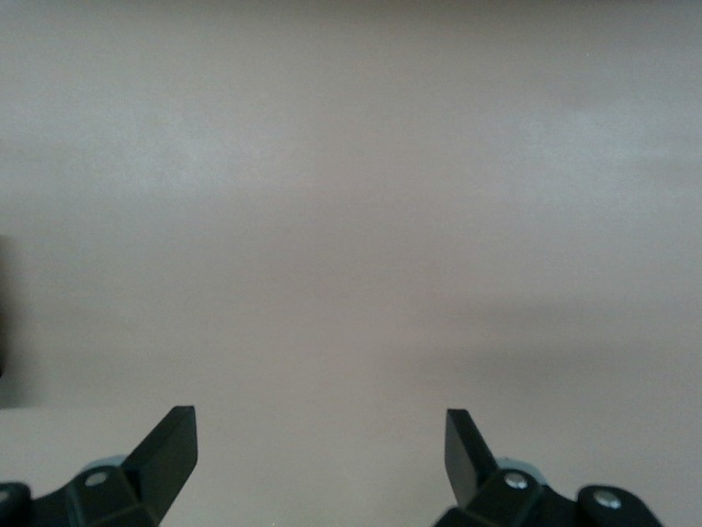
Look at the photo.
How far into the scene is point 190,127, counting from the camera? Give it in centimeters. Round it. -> 56 cm
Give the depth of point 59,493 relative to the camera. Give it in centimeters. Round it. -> 10 cm
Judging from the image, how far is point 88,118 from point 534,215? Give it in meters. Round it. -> 0.62 m
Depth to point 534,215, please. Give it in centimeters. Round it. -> 59 cm
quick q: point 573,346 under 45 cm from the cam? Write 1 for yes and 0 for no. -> 0
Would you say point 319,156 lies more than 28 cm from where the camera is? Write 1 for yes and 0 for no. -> 1
